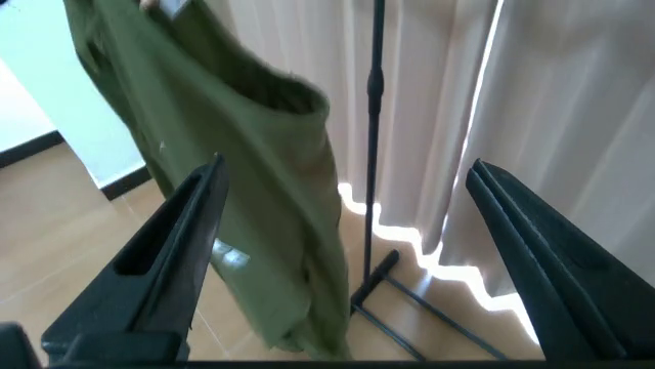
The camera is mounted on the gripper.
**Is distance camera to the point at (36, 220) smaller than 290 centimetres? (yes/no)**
yes

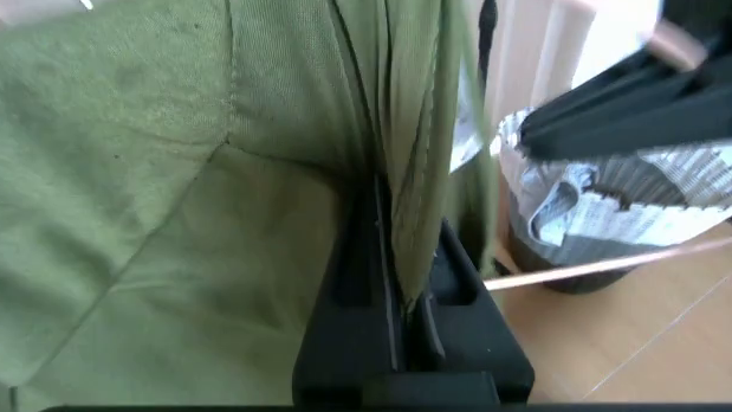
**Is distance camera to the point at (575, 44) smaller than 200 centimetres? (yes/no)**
yes

